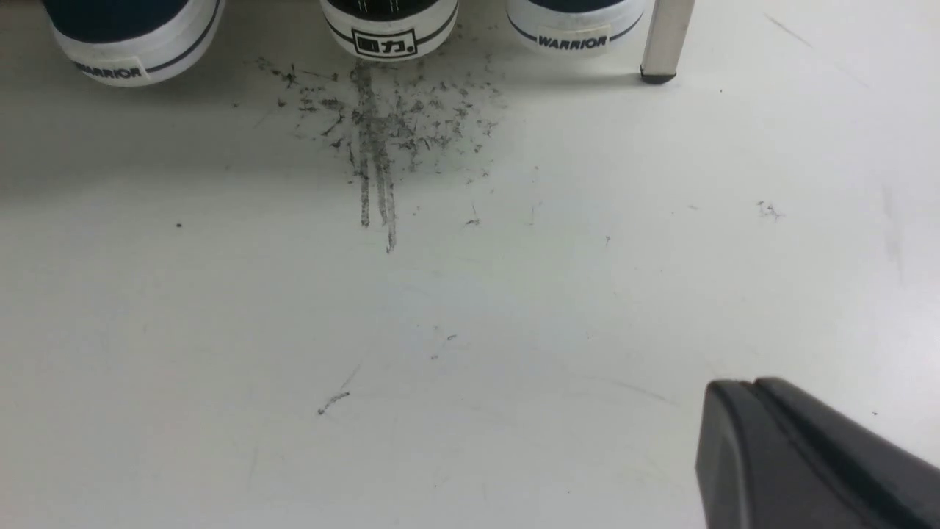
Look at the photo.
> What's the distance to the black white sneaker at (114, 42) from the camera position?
Maybe 12.1 in.
